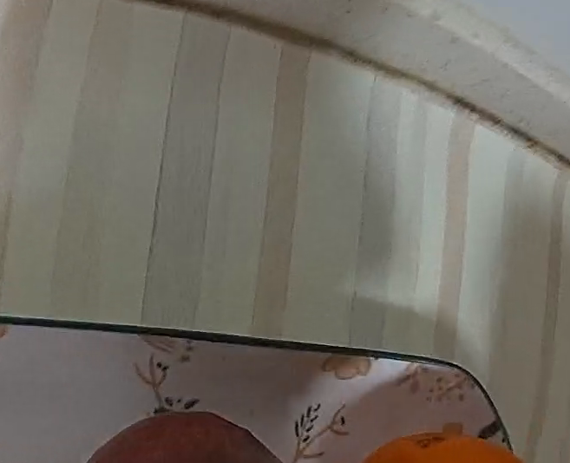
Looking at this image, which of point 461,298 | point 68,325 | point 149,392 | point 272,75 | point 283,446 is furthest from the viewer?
point 461,298

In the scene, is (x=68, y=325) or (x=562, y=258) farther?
(x=562, y=258)

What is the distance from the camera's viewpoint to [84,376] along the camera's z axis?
13.4 centimetres

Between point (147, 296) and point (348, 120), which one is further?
point (348, 120)

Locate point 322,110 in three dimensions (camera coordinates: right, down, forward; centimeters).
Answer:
(1.5, -4.6, 20.0)

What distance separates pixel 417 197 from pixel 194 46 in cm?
10.5

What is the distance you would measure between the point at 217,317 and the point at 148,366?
0.122 ft

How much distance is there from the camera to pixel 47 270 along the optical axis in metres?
0.148

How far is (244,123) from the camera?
184mm

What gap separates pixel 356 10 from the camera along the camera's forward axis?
0.180m

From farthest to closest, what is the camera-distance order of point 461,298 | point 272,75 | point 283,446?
1. point 461,298
2. point 272,75
3. point 283,446

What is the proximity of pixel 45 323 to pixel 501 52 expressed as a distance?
0.191 meters

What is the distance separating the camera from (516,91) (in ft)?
0.719

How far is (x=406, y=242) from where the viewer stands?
21.3cm

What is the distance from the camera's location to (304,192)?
0.631 ft

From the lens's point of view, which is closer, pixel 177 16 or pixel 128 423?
pixel 128 423

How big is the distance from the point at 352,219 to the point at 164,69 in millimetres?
86

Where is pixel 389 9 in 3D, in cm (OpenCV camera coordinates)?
(3.9, -8.0, 17.7)

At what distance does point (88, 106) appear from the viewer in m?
0.160

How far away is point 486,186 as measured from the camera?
240 mm

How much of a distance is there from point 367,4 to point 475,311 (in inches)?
5.38

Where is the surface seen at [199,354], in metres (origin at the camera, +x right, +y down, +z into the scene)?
(-0.023, 0.034, 0.143)

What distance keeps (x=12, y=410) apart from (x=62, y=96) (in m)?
0.098
